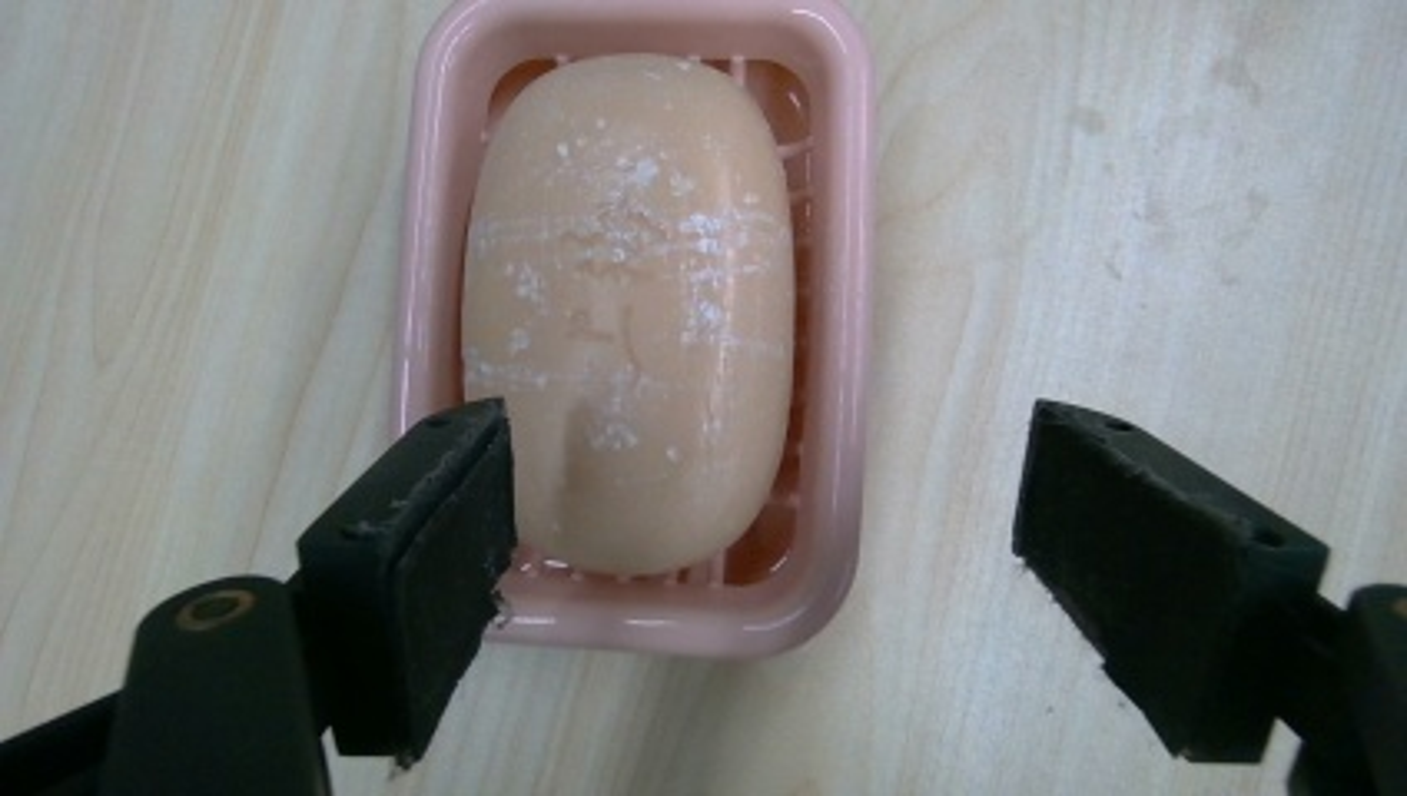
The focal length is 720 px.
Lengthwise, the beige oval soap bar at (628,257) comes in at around 8.8 centimeters.
